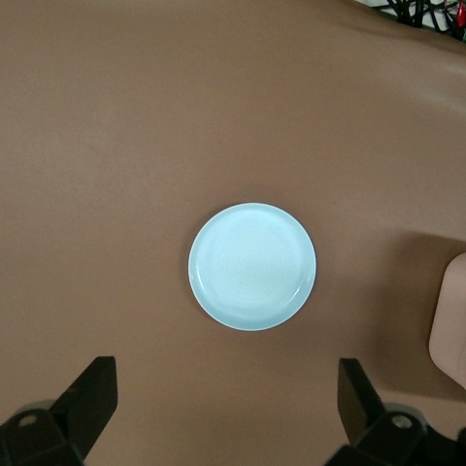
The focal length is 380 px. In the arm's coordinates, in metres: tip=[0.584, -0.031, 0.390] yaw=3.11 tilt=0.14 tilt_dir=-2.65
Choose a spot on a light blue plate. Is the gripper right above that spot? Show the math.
Light blue plate: at (252, 259)
Spot straight below the gripper: (211, 276)
Offset right in the image ≈ 0.062 m
Offset up in the image ≈ 0.022 m
Image right, in the arm's axes = (cos(yaw), sin(yaw)) = (cos(3.11), sin(3.11)) = (-1.000, 0.032)
Image up, in the arm's axes = (-sin(yaw), cos(yaw)) = (-0.032, -1.000)
Move = offset right * image right + offset up * image up = 0.062 * (-1.000, 0.032) + 0.022 * (-0.032, -1.000) = (-0.063, -0.020) m
Target = tip + move = (0.584, -0.031) + (-0.063, -0.020) = (0.521, -0.051) m
Length of the move = sqrt((-0.063)^2 + (-0.020)^2) = 0.066 m
Lined up (within 0.02 m)? 0.066 >= 0.02, so no
